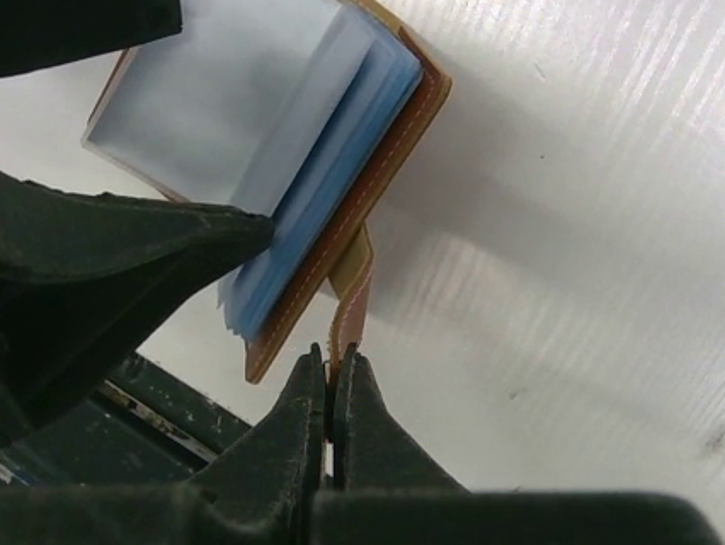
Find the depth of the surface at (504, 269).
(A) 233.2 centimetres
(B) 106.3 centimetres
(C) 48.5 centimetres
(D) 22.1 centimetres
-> (D)
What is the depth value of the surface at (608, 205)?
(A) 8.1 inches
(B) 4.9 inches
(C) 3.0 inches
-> (A)
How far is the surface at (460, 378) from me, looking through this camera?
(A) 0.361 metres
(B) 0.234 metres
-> (B)
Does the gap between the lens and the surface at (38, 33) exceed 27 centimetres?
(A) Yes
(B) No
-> (B)
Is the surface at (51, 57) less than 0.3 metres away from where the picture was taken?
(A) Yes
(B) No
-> (A)
